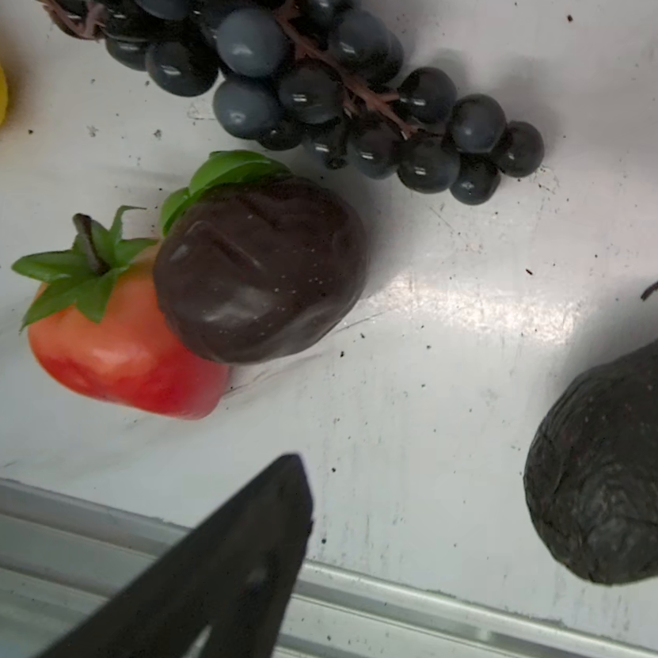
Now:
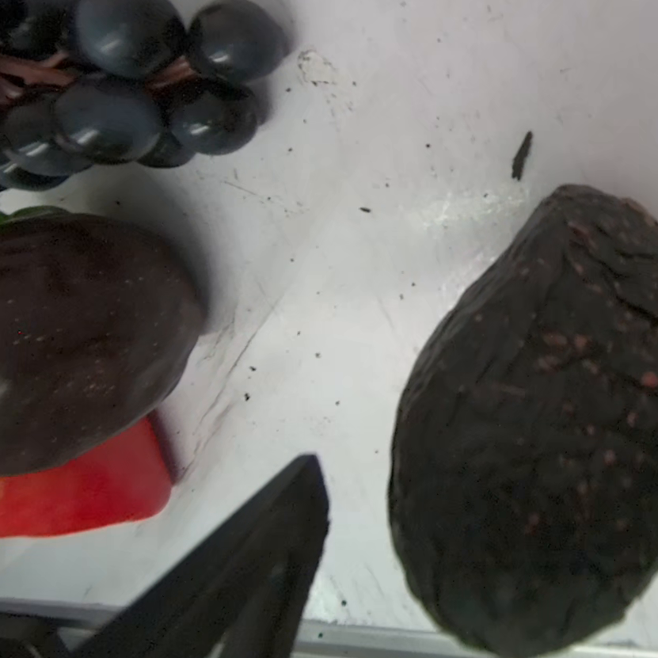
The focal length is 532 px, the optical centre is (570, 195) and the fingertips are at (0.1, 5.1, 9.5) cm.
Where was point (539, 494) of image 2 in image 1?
out of view
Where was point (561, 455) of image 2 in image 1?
out of view
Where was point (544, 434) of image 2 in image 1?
out of view
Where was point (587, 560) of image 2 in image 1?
out of view
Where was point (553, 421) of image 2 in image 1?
out of view
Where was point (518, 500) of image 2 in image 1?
[657, 490]
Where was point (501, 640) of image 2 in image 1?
[610, 568]
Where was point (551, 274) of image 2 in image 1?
out of view
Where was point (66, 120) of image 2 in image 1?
[420, 160]
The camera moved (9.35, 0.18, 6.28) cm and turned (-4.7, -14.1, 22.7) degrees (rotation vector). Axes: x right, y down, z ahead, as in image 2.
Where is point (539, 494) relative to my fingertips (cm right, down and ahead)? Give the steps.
In image 1: out of view, so can't triangulate
Depth by eye ≈ 7.9 cm
Right of the camera ≈ -0.5 cm
Down from the camera ≈ 4.1 cm
Offset = (right, down, depth) - fingertips = (-0.5, 4.1, 7.9) - (0.1, 5.1, 9.5) = (-0.6, -1.0, -1.6) cm
Between the fingers? maybe
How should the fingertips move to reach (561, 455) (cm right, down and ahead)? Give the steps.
In image 1: out of view, so can't triangulate
Depth by eye ≈ 8.0 cm
Right of the camera ≈ -0.1 cm
Down from the camera ≈ 3.6 cm
Offset = (right, down, depth) - fingertips = (-0.1, 3.6, 8.0) - (0.1, 5.1, 9.5) = (-0.2, -1.5, -1.5) cm
Between the fingers? no
